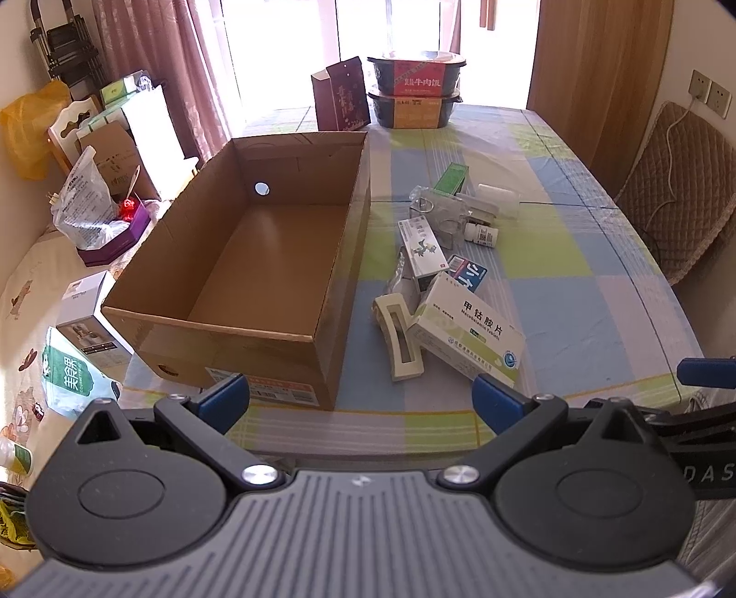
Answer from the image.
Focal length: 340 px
Prompt: For this photo, is the surface at (245, 358) or the worktop at (574, 257) closer to the camera? Answer in a sentence.
Response: For the surface at (245, 358) versus the worktop at (574, 257), closer to the camera is the surface at (245, 358).

Prompt: In terms of depth, which comes first from the camera: the green box at (451, 178) or the white-and-green carton at (422, 247)? Answer in a sentence.
Response: Weighing the green box at (451, 178) against the white-and-green carton at (422, 247) for camera distance, the nearer is the white-and-green carton.

Prompt: Ranking the little white bottle at (481, 234) and the big white medicine box at (467, 329) by distance from the camera, which comes out farther? Answer in a sentence.
Response: Of the little white bottle at (481, 234) and the big white medicine box at (467, 329), the one sitting further away is the little white bottle.

Prompt: What is the depth value of the dark red gift bag at (342, 99)? Answer in a sentence.
Response: The camera depth at the dark red gift bag at (342, 99) is 24.5 in.

Prompt: Tell me how far it is between the dark red gift bag at (342, 99) and the green box at (451, 178). Answer in a sentence.
Response: The estimated distance from the green box at (451, 178) to the dark red gift bag at (342, 99) is 12.5 in.

Prompt: Tell me if the cream hair clip at (399, 343) is nearer to the camera than 20 in. (Y/N)
Response: Y

